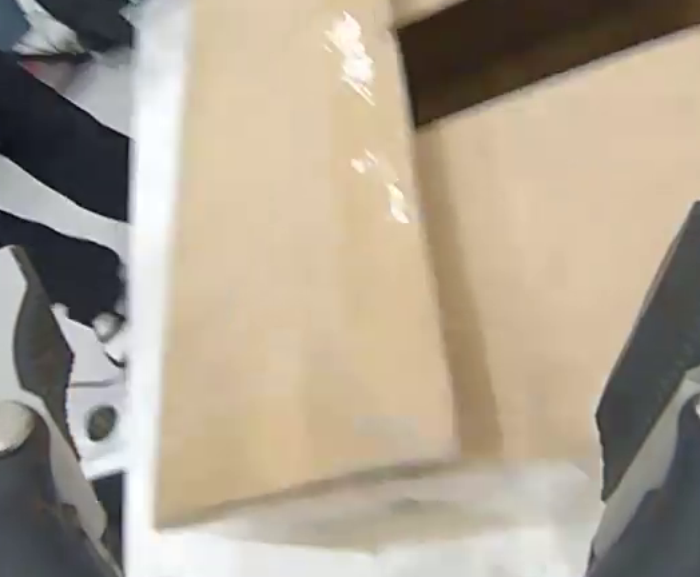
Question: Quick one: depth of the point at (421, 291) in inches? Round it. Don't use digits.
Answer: eight inches

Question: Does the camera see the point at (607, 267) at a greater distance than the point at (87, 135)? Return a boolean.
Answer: false

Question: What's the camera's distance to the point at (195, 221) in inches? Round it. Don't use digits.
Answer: eleven inches

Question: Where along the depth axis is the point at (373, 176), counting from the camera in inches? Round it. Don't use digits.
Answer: nine inches

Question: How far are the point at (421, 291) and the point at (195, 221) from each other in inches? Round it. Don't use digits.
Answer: five inches

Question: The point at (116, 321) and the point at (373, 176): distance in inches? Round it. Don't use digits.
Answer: forty-four inches

